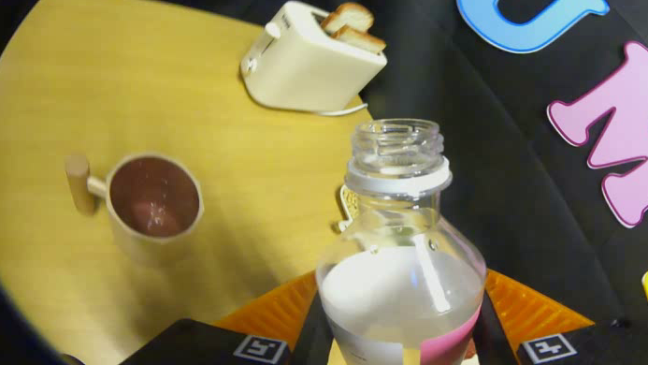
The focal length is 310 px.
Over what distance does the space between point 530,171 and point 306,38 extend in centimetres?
51.3

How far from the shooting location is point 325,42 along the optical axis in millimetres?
384

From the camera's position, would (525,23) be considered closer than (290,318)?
No

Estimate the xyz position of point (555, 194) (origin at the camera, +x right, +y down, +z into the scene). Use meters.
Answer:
(0.458, 0.043, 0.490)

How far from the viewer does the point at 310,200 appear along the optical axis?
0.417 metres

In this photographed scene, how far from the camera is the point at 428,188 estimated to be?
8.2 cm

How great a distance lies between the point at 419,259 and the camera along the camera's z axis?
89mm

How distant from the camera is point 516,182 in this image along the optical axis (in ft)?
1.780

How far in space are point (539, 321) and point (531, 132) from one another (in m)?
0.576

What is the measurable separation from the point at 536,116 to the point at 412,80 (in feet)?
0.999

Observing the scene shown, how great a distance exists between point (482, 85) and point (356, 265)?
618mm

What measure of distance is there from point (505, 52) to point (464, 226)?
45.8 centimetres

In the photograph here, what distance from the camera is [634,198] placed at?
37.2cm

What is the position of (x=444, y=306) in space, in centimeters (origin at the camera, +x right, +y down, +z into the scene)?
(3.4, 4.6, 8.3)

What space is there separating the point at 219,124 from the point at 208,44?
0.724 ft

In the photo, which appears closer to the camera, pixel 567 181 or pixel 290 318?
pixel 290 318

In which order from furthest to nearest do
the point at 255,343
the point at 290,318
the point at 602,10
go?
the point at 602,10 > the point at 290,318 > the point at 255,343

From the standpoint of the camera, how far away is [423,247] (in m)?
0.090

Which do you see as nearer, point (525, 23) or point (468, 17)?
point (525, 23)

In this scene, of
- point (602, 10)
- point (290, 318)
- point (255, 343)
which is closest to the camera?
point (255, 343)

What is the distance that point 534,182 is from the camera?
517 millimetres

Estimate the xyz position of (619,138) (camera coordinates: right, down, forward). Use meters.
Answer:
(0.557, -0.080, 0.378)

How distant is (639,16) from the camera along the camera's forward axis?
0.271 m
